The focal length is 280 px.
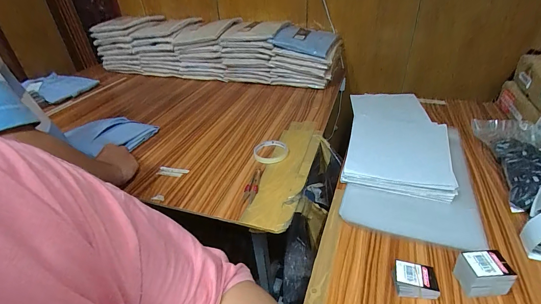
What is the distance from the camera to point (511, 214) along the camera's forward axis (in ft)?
1.654

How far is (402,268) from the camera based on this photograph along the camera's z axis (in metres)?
0.407

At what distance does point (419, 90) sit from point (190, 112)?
97.5 centimetres

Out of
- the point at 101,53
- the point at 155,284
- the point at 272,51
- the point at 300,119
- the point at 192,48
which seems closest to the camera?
the point at 155,284

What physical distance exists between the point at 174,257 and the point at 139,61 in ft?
4.002

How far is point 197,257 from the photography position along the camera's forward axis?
27.7cm

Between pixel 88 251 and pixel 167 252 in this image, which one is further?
pixel 167 252

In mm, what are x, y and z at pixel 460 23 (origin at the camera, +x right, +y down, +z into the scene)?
(717, -484, 1071)

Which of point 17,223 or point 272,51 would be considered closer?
point 17,223

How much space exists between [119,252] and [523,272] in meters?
0.539

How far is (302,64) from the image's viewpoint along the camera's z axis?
1044 millimetres

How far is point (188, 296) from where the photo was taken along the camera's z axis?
254 millimetres

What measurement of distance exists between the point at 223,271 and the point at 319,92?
0.844m

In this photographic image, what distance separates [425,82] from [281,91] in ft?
2.105

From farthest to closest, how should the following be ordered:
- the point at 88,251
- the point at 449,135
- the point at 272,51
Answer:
the point at 272,51
the point at 449,135
the point at 88,251

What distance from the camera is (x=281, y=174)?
65.0 cm

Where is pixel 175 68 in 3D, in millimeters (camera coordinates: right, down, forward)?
(-408, -360, 1217)

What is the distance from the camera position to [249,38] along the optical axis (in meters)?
1.026

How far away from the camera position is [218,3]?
129.7 centimetres

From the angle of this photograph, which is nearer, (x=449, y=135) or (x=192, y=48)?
(x=449, y=135)

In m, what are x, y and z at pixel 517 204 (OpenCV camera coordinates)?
(0.441, 0.093, 0.507)

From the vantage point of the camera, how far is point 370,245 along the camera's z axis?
473 millimetres

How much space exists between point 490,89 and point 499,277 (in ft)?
3.374
